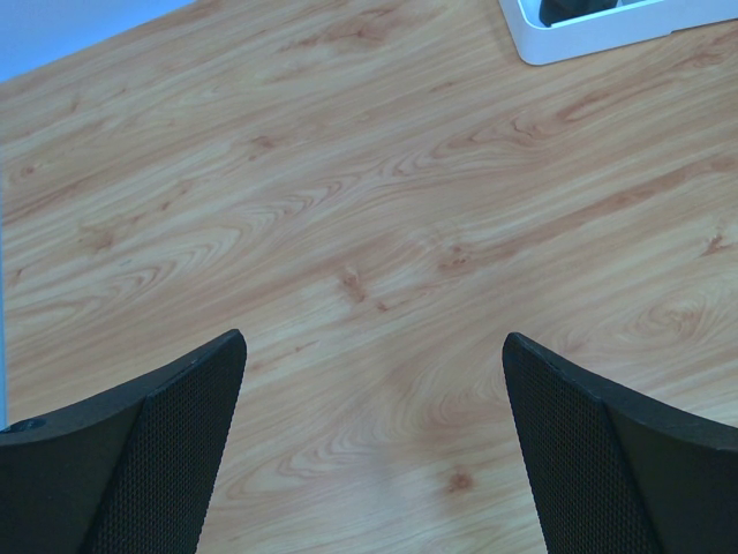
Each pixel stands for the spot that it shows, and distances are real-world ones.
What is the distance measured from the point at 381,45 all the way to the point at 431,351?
0.322 meters

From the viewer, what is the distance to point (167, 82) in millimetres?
496

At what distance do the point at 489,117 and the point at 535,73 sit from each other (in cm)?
6.5

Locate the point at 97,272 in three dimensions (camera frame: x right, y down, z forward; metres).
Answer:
(-0.266, -0.007, 0.424)

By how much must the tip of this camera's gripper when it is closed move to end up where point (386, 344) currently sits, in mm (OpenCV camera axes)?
(9, 30, 207)

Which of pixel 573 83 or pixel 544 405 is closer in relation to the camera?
pixel 544 405

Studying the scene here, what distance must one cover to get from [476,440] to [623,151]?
0.884 feet

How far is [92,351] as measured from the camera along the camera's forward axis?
0.396m

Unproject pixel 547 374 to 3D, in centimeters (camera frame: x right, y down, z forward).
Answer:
(4.2, 2.3, 11.0)

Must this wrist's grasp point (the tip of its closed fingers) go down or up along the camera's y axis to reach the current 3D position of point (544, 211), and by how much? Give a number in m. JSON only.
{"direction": "up", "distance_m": 0.077}

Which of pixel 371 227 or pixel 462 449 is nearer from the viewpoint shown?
pixel 462 449

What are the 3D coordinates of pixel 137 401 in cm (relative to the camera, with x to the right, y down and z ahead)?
(-4.6, 2.3, 8.6)

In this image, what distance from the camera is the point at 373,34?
0.471m

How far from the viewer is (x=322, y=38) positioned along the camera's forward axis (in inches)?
18.90

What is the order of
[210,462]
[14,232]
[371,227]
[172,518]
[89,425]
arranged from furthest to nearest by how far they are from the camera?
[14,232] > [371,227] > [210,462] > [172,518] > [89,425]

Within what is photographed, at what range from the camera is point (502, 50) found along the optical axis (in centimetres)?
43.6

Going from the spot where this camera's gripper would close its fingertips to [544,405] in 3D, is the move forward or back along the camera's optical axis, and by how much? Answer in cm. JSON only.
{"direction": "back", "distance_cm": 3.8}

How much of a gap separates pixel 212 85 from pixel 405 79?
0.209 metres

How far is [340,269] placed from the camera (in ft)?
1.261

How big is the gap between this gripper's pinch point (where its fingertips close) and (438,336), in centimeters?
21.0

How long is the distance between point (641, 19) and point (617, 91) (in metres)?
0.061

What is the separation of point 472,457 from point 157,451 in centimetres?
27.0

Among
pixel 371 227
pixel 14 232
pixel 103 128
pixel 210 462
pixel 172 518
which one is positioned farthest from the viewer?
pixel 103 128

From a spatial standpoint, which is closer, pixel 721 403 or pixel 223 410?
pixel 223 410

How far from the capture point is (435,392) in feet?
1.107

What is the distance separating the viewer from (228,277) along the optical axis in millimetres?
399

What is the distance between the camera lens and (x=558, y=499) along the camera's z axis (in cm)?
10.4
